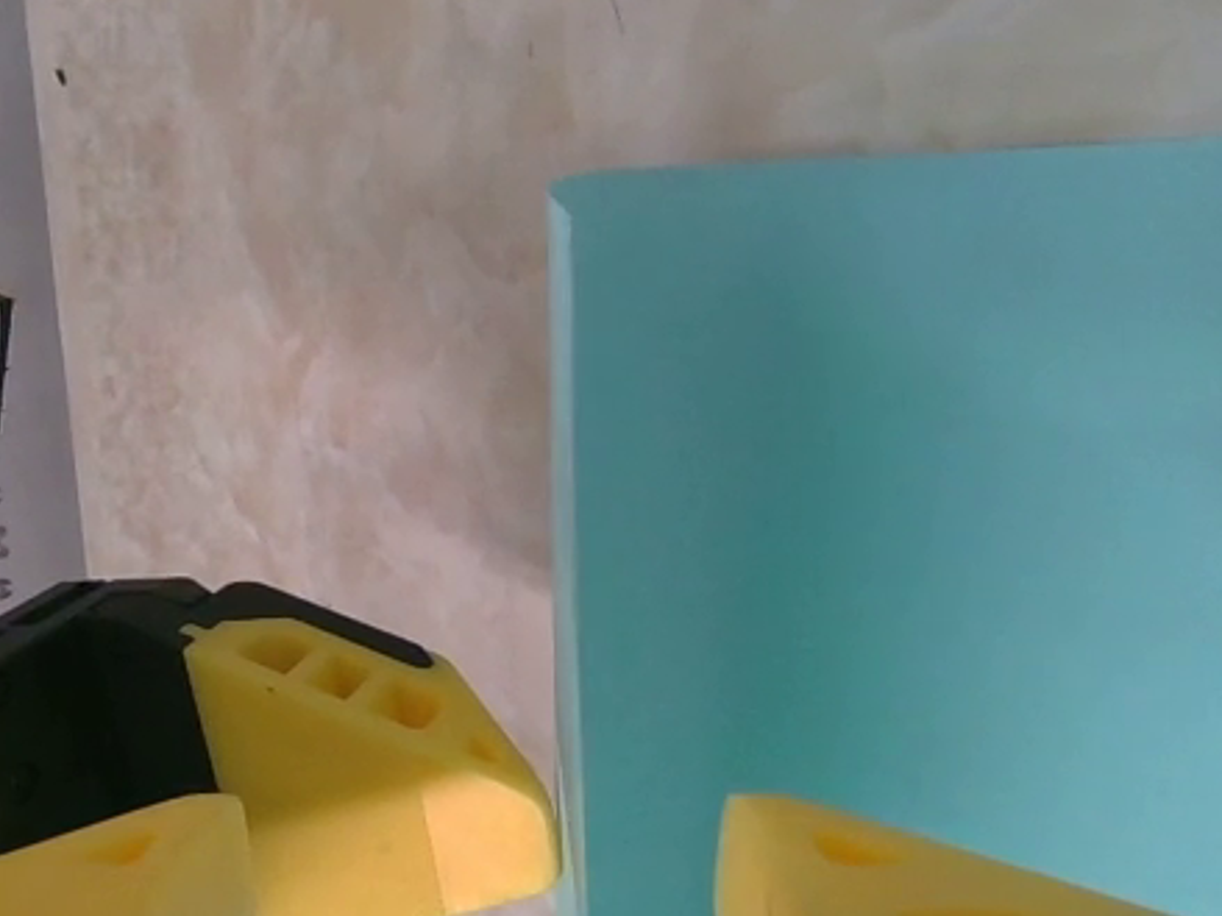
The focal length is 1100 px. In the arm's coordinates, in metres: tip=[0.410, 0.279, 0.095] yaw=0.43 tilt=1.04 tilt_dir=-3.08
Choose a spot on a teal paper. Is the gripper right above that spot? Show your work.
Teal paper: pixel (964, 491)
Spot straight below the gripper: (1047, 663)
Offset right in the image ~ -0.011 m
Offset up in the image ~ 0.021 m
Image right, in the arm's axes = (cos(yaw), sin(yaw)) = (cos(0.43), sin(0.43)) = (0.909, 0.417)
Image up, in the arm's axes = (-sin(yaw), cos(yaw)) = (-0.417, 0.909)
Move = offset right * image right + offset up * image up = -0.011 * (0.909, 0.417) + 0.021 * (-0.417, 0.909) = (-0.019, 0.015) m
Goal = tip + move = (0.410, 0.279) + (-0.019, 0.015) = (0.391, 0.294) m
Distance to move = sqrt((-0.019)**2 + 0.015**2) = 0.024 m
Lined up (within 0.02 m)? 0.024 >= 0.02, so no
